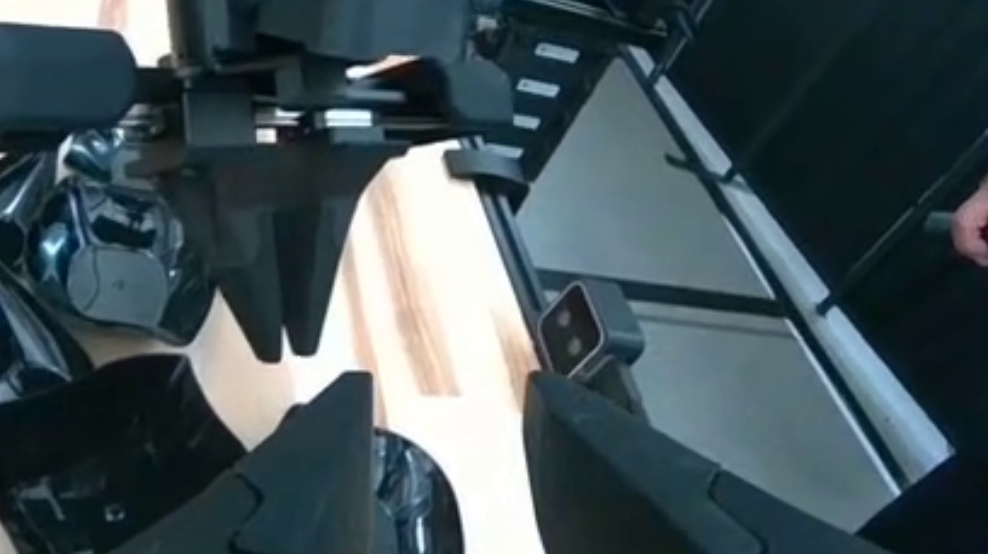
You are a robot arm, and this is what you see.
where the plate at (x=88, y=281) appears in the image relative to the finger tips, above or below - above
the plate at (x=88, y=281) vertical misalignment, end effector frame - 7 cm down
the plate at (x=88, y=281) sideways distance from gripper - 14 cm to the left
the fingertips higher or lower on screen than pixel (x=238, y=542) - higher
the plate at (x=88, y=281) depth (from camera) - 35 cm
